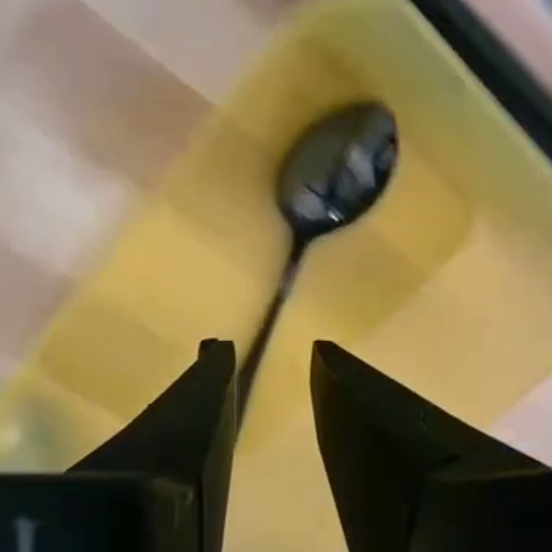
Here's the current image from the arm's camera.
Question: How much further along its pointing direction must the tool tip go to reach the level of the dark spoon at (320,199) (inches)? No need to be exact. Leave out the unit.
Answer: 3

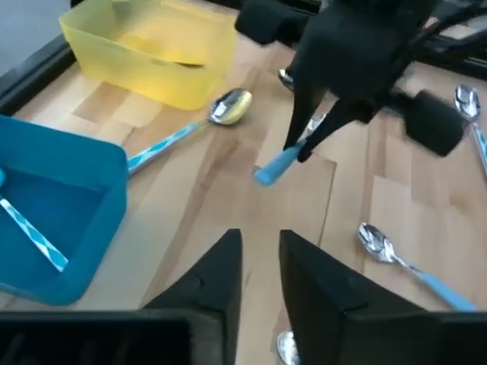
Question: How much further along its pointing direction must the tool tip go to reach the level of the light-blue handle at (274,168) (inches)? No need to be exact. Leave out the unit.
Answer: 6

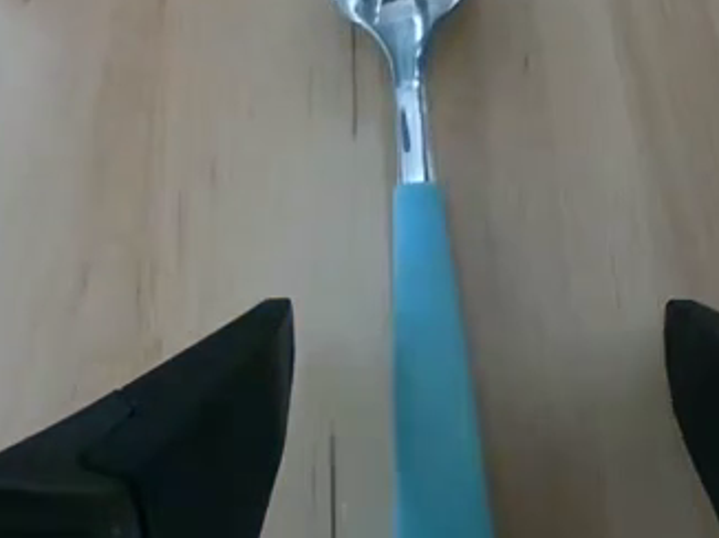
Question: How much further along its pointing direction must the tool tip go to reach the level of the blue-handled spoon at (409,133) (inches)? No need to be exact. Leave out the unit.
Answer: 1

